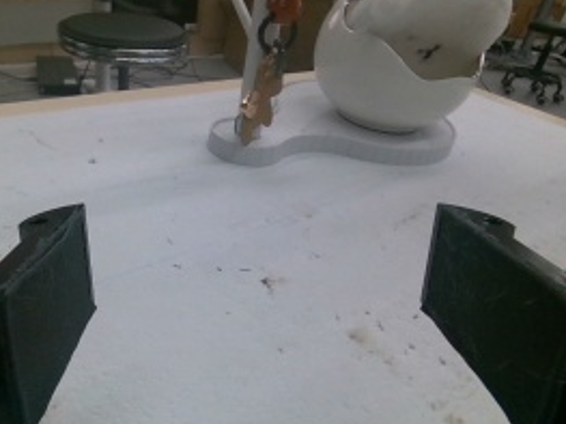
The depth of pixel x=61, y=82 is 1.963 metres.
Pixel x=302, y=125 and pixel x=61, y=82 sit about 1.925 metres from each other.
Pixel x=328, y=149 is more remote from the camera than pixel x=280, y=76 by 0.064 metres.
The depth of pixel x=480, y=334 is 0.092 metres.
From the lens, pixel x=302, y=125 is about 0.395 metres away.
